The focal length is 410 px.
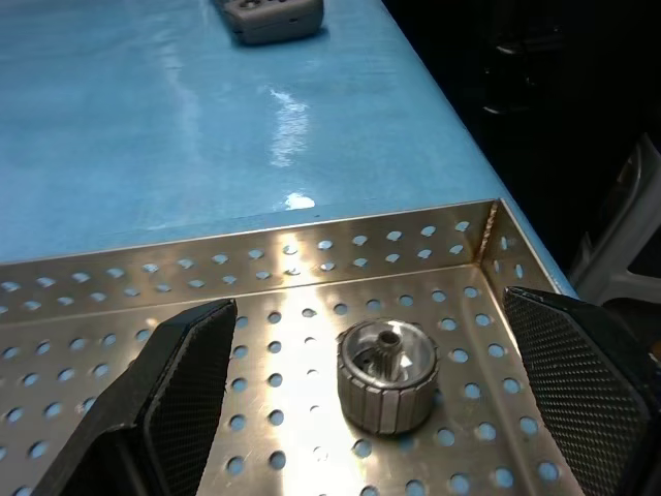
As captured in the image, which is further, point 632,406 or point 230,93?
point 230,93

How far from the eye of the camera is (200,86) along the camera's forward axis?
13.66 inches

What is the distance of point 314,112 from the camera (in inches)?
12.33

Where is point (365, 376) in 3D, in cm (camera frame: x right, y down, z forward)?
(1.2, 4.5, 14.5)

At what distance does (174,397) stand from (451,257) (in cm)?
16.2

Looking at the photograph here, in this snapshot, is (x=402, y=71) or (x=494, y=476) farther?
(x=402, y=71)

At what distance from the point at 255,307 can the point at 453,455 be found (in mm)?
107

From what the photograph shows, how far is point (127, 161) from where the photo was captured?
0.287 metres

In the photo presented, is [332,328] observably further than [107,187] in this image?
No

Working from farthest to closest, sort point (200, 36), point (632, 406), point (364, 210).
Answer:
point (200, 36)
point (364, 210)
point (632, 406)

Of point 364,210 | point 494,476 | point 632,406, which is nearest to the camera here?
point 632,406

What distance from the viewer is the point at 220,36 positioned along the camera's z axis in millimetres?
412

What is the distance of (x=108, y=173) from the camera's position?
0.919 feet

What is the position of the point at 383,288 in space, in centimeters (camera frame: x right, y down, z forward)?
(2.6, 1.9, 20.2)

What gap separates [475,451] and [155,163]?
259 millimetres

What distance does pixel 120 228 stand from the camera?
0.245 meters

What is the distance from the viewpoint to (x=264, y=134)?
297 millimetres

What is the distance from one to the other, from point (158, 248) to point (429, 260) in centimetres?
12.8

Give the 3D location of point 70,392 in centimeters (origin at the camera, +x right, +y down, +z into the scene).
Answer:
(-11.6, 6.4, 18.0)

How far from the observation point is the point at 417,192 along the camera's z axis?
0.823 feet

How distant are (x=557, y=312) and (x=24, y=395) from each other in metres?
0.214

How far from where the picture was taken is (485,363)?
0.566 ft

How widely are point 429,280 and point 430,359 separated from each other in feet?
0.207
